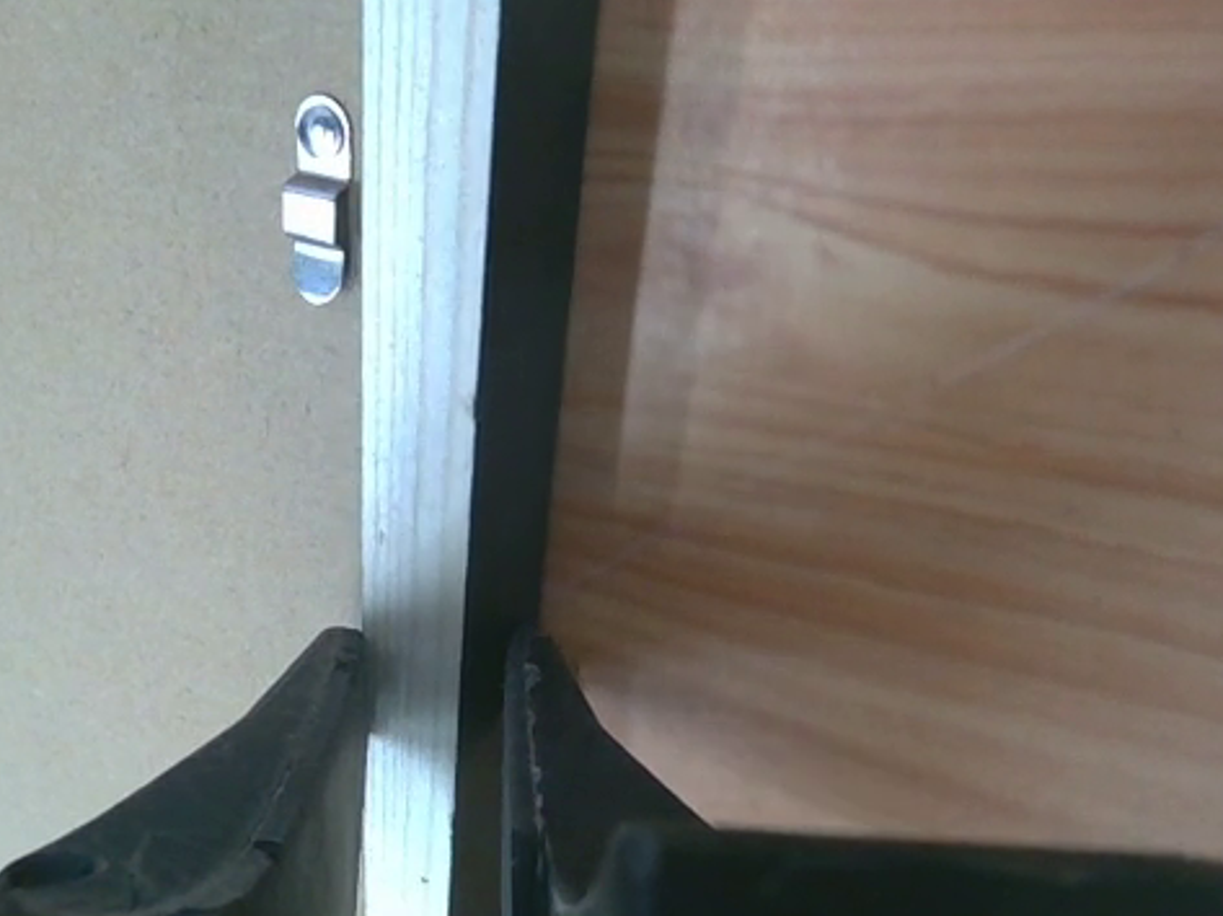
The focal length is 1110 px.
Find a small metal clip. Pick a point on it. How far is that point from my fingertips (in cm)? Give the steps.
Where the fingertips would meet: at (419, 663), depth ≈ 14.9 cm
Small metal clip: at (319, 187), depth ≈ 13.4 cm
Forward = object depth − fingertip depth = 13.4 − 14.9 = -1.5 cm
Right of the fingertips ≈ -1.2 cm
Down from the fingertips ≈ -5.9 cm
Distance = √(forward² + right² + down²) = √((-1.5)² + (-1.2)² + (-5.9)²) = 6.2 cm
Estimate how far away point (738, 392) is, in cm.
12.3
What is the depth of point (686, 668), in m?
0.143
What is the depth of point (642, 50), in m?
0.113
